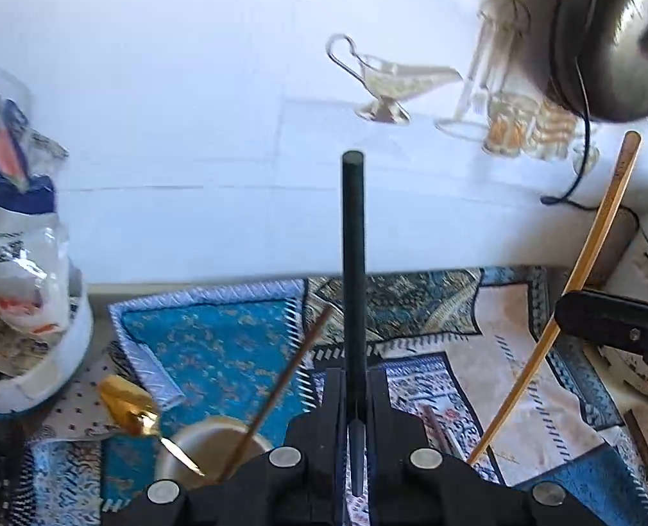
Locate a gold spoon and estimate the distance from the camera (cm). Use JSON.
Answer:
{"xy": [130, 414], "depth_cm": 23.3}

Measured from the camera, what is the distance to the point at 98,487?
0.281 metres

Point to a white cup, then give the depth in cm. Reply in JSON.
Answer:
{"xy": [210, 446], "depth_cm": 26.3}

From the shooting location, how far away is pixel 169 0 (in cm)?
25.4

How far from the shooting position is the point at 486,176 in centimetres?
41.6

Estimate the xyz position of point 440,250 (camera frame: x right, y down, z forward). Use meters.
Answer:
(0.145, -0.016, 0.479)

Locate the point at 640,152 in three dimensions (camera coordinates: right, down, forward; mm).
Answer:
(447, -167, 413)

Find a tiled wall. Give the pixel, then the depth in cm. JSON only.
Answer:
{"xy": [204, 93], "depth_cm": 31.6}

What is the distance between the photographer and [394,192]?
41.4 cm

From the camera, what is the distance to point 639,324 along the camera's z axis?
0.342ft

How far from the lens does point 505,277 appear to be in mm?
518

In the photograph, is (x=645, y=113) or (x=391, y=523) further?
(x=645, y=113)

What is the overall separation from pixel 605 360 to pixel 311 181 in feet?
1.699

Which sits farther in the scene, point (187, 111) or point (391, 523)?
point (187, 111)

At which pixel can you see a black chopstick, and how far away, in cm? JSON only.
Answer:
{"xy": [355, 254], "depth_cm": 10.3}

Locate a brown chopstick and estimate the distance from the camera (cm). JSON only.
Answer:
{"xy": [278, 390], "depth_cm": 25.5}

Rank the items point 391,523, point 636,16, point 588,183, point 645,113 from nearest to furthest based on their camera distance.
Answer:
1. point 391,523
2. point 636,16
3. point 645,113
4. point 588,183

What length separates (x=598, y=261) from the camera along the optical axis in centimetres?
53.3

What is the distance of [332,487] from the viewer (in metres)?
0.071

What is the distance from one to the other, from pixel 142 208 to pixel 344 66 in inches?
9.51

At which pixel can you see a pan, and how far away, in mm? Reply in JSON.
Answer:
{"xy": [614, 42], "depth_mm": 243}

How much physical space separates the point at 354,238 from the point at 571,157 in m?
0.450

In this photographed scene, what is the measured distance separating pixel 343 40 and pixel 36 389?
39.6 centimetres
